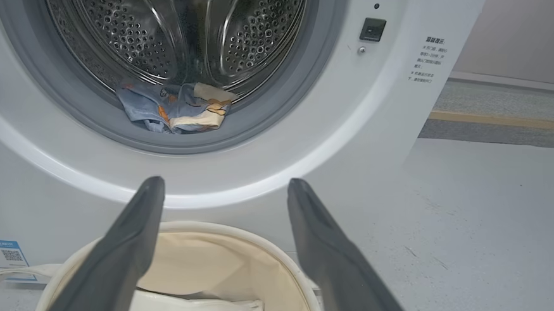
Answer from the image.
Depth check: which is nearer the camera, point (x=531, y=92) or point (x=380, y=62)?
=> Weighing point (x=531, y=92) against point (x=380, y=62) for camera distance, the nearer is point (x=380, y=62).
How long would a straight line from point (x=531, y=92) to point (x=211, y=244) be? Round it.
=> Measured in 3D, the distance from point (x=531, y=92) to point (x=211, y=244) is 174 centimetres.
Does point (x=26, y=123) or point (x=211, y=244) sit farther from the camera?
=> Of the two, point (x=26, y=123) and point (x=211, y=244), the farther is point (x=211, y=244).
What is the distance between the camera and point (x=340, y=38)? Round it.
=> The picture puts point (x=340, y=38) at a depth of 33 centimetres.
